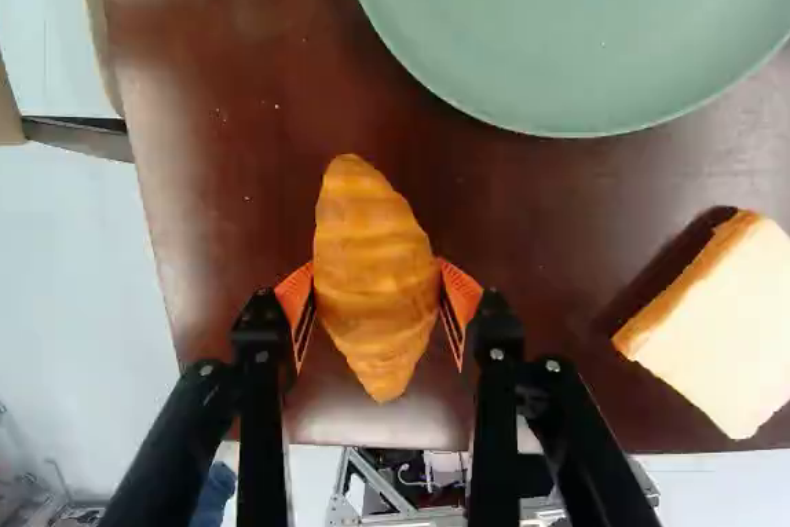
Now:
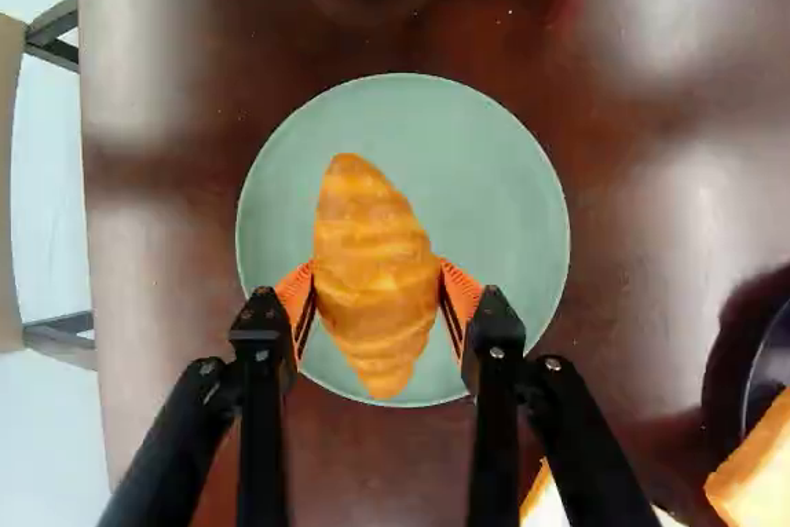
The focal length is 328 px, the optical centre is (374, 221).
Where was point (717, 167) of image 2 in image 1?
out of view
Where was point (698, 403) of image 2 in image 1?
out of view
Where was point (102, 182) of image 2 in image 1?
out of view
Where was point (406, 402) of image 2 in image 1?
[571, 130]
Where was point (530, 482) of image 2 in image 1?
[693, 256]
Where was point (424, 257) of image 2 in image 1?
moved
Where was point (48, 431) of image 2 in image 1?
[74, 274]
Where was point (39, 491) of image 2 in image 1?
[72, 328]
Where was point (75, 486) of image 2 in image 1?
[107, 323]
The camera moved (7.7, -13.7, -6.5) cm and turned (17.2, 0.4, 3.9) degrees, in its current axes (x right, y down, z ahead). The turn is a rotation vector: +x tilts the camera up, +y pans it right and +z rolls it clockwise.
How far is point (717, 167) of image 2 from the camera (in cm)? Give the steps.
In image 1: out of view, so can't triangulate
Depth ≈ 24.8 cm
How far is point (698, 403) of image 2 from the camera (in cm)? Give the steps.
In image 1: out of view, so can't triangulate
Depth ≈ 24.3 cm
